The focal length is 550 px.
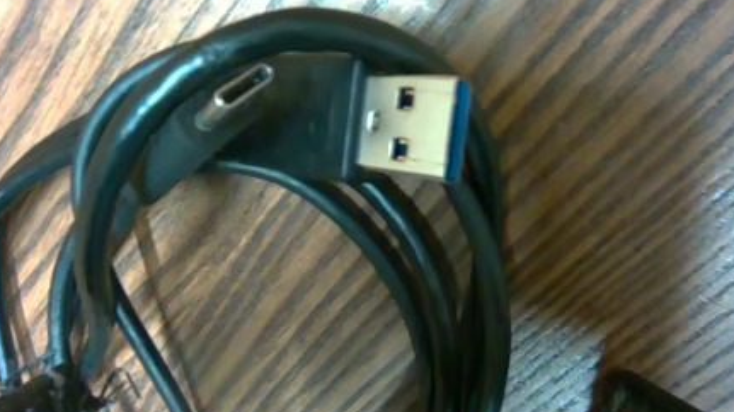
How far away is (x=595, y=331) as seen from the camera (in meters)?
0.10

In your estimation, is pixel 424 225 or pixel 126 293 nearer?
pixel 424 225

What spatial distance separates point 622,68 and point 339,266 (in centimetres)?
5.7

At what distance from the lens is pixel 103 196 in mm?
79

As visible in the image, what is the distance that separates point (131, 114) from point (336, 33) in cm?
2.9

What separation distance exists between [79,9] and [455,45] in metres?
0.07

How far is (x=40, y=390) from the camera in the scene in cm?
7.7

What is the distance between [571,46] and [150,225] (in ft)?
0.28

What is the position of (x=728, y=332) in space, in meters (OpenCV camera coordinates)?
(0.058, 0.020, 0.089)

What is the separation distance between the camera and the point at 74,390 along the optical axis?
8.4 cm

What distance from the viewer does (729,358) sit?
3.57 inches

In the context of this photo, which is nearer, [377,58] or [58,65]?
[377,58]

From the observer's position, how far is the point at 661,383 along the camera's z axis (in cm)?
9.5

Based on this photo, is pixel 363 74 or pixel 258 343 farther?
pixel 258 343

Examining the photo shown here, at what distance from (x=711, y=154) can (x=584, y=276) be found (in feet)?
0.09

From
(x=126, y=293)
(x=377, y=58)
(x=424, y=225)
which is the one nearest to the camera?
(x=377, y=58)

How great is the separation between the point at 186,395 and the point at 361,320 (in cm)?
4.8

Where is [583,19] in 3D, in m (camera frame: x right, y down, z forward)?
(0.031, -0.027, 0.079)

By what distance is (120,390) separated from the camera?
12.9 cm

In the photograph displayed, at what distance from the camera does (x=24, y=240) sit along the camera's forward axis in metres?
0.12

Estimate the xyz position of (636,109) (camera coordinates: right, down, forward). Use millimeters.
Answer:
(40, -14, 81)

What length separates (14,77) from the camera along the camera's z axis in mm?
107

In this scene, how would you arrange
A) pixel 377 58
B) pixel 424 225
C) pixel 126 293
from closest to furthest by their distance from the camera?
pixel 377 58
pixel 424 225
pixel 126 293
